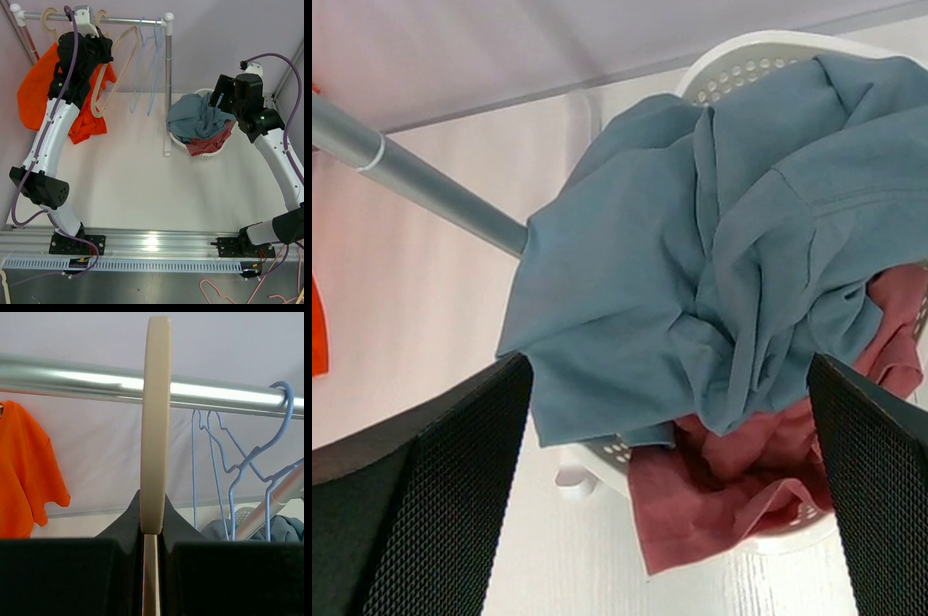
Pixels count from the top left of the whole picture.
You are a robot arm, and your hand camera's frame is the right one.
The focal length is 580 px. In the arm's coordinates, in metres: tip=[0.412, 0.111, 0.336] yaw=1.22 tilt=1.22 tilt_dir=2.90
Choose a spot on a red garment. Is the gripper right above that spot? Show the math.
Red garment: pixel (713, 490)
Where the gripper would land: (785, 432)
Offset right in the picture ≈ -0.046 m
Offset up in the picture ≈ -0.037 m
Picture right, in the arm's axes = (cos(yaw), sin(yaw)) = (cos(1.22), sin(1.22)) = (0.344, 0.939)
Picture up, in the arm's axes = (-sin(yaw), cos(yaw)) = (-0.939, 0.344)
Move = offset right × picture right + offset up × picture up = -0.046 × (0.344, 0.939) + (-0.037) × (-0.939, 0.344) = (0.019, -0.056) m
Goal = tip + move = (0.412, 0.111) + (0.019, -0.056) = (0.431, 0.055) m
Distance to move = √(0.019² + (-0.056)²) = 0.059 m
Lined up (within 0.02 m)? 0.059 ≥ 0.02, so no
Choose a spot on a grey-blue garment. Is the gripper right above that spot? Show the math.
Grey-blue garment: pixel (757, 231)
Where the gripper would land: (785, 432)
Offset right in the picture ≈ 0.006 m (measured parallel to the ground, though from here the point appears left of the landing spot)
Offset up in the picture ≈ 0.087 m
Picture right, in the arm's axes = (cos(yaw), sin(yaw)) = (cos(1.22), sin(1.22)) = (0.344, 0.939)
Picture up, in the arm's axes = (-sin(yaw), cos(yaw)) = (-0.939, 0.344)
Move = offset right × picture right + offset up × picture up = 0.006 × (0.344, 0.939) + 0.087 × (-0.939, 0.344) = (-0.080, 0.036) m
Goal = tip + move = (0.412, 0.111) + (-0.080, 0.036) = (0.332, 0.147) m
Distance to move = √((-0.080)² + 0.036²) = 0.088 m
Lined up (within 0.02 m)? 0.088 ≥ 0.02, so no
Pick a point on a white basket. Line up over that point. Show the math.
White basket: pixel (757, 62)
Where the gripper would land: (785, 432)
Offset right in the picture ≈ -0.003 m
Offset up in the picture ≈ 0.284 m
Picture right, in the arm's axes = (cos(yaw), sin(yaw)) = (cos(1.22), sin(1.22)) = (0.344, 0.939)
Picture up, in the arm's axes = (-sin(yaw), cos(yaw)) = (-0.939, 0.344)
Move = offset right × picture right + offset up × picture up = -0.003 × (0.344, 0.939) + 0.284 × (-0.939, 0.344) = (-0.268, 0.095) m
Goal = tip + move = (0.412, 0.111) + (-0.268, 0.095) = (0.144, 0.206) m
Distance to move = √((-0.268)² + 0.095²) = 0.284 m
Lined up to begin with (within 0.02 m)? 0.284 ≥ 0.02, so no
